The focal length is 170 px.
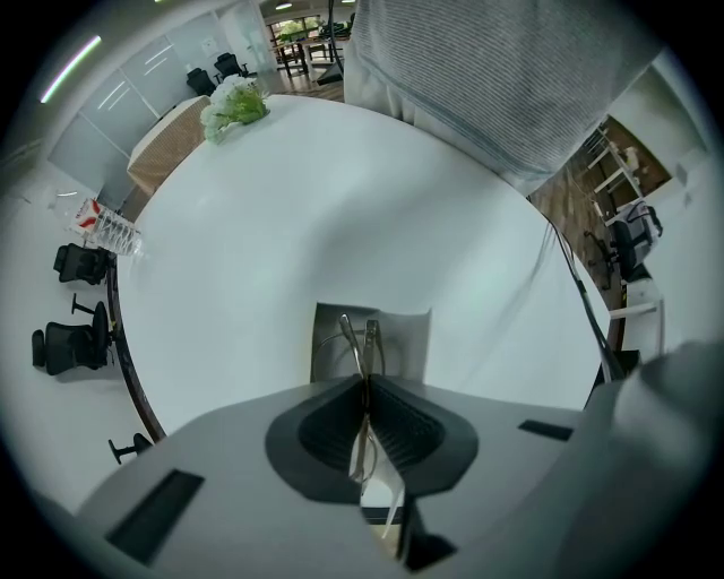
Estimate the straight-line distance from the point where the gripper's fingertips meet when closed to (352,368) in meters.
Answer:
0.045

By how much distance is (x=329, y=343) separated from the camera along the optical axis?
0.145 m

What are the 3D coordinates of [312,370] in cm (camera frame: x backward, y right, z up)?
(-14.1, -4.5, -7.4)

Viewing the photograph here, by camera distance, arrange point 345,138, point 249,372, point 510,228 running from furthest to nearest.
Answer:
point 345,138, point 510,228, point 249,372

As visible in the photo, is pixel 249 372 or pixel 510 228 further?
pixel 510 228

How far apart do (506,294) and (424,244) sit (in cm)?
10.5

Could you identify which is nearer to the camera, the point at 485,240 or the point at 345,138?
the point at 485,240

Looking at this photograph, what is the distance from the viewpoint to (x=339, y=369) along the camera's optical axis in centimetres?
14.5

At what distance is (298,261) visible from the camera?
6.24 inches

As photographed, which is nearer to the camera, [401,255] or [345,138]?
[401,255]

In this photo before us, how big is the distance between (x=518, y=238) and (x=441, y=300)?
13.8 cm

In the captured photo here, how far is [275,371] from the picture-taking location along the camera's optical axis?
139 mm

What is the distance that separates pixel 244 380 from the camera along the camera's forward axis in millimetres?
137

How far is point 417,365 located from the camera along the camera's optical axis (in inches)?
5.66

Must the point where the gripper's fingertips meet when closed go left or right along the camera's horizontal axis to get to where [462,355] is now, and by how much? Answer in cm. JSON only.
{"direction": "right", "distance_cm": 8.6}

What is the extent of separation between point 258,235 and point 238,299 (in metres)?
0.072

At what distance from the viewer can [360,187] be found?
174 millimetres

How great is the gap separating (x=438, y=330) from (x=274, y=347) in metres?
0.152

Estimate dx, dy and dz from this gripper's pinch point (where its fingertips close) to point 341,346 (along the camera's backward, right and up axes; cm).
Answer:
(-3.5, -2.7, 0.2)

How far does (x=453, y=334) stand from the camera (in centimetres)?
14.5

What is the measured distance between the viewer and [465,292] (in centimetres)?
15.0

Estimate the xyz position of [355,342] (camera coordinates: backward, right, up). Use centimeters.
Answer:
(-14.6, -0.6, -4.7)

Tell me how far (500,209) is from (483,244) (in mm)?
66

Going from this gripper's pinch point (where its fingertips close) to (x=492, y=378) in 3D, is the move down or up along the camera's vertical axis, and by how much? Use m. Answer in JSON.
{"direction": "down", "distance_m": 0.038}

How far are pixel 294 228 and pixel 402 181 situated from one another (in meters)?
0.132

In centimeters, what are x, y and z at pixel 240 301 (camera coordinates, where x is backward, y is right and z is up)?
(-15.2, -12.6, -1.3)

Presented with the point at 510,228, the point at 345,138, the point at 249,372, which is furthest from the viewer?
the point at 345,138
